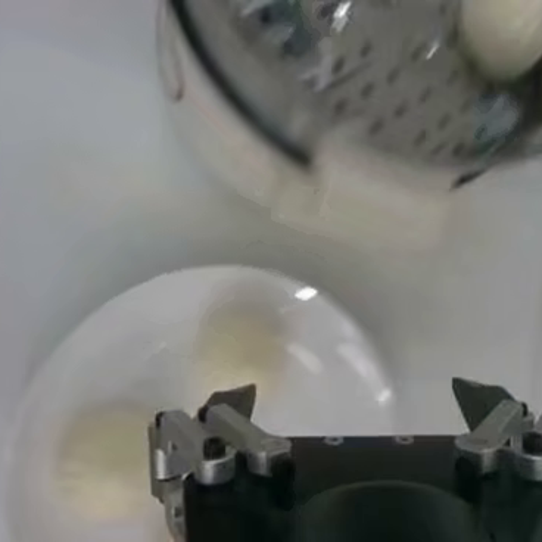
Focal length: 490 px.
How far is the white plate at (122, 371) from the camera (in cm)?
38.0
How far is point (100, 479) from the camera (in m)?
0.375
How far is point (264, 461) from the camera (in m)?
0.149
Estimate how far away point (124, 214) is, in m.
0.397
